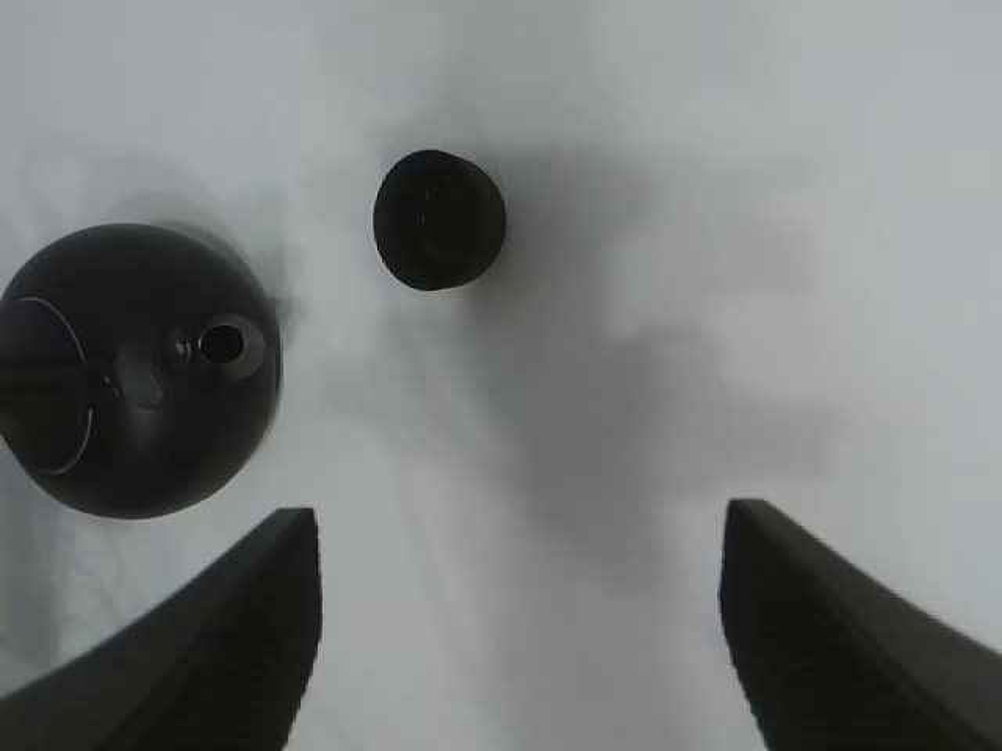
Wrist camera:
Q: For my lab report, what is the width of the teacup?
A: 49 mm.
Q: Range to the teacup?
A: 295 mm.
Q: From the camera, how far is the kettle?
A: 293 mm.
